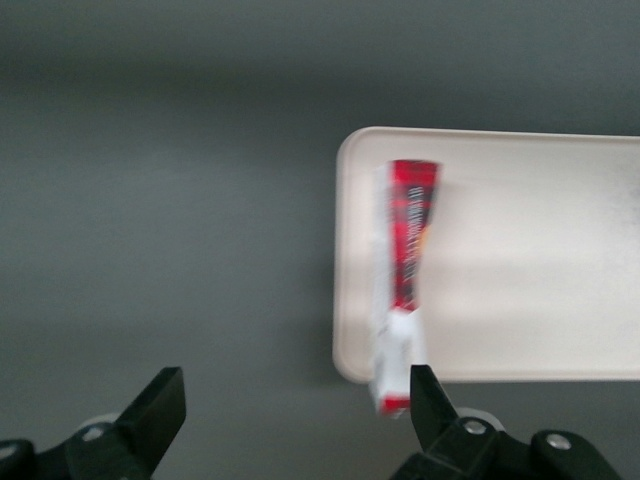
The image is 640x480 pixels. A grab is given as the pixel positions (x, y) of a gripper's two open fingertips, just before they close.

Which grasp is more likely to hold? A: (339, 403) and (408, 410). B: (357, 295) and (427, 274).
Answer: B

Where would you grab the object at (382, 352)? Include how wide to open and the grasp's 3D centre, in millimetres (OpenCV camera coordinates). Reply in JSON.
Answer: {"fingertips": [[368, 285], [421, 285]], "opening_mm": 54, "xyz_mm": [73, 41, 395]}

